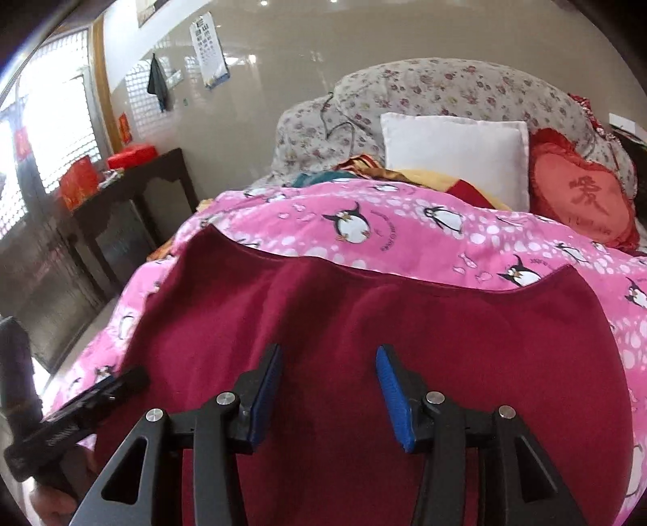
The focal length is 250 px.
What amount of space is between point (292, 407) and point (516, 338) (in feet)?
0.456

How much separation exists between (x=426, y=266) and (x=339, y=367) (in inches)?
5.67

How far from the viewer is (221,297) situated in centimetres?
17.3

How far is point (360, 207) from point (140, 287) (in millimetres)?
327

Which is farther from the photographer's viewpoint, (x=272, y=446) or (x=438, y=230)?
(x=438, y=230)

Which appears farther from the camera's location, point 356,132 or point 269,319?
point 356,132

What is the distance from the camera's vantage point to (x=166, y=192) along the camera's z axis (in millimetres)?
1526

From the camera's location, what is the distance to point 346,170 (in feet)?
1.962

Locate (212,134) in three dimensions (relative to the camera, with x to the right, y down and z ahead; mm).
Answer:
(-640, -872, 1124)

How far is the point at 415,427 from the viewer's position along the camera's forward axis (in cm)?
6.6

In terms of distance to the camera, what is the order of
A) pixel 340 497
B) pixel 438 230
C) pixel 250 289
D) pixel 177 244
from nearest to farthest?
pixel 340 497, pixel 250 289, pixel 438 230, pixel 177 244

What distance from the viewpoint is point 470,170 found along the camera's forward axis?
443mm

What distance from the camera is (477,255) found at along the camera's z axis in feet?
0.741

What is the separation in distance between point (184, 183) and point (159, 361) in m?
1.676

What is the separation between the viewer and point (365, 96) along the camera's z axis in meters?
0.575

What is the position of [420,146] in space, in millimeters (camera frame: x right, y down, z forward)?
(231, -339, 501)

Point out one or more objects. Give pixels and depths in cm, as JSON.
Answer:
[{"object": "pillow", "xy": [457, 158], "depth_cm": 45.6}, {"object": "blanket", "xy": [404, 226], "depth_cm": 24.4}]

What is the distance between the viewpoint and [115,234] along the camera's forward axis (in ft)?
5.147
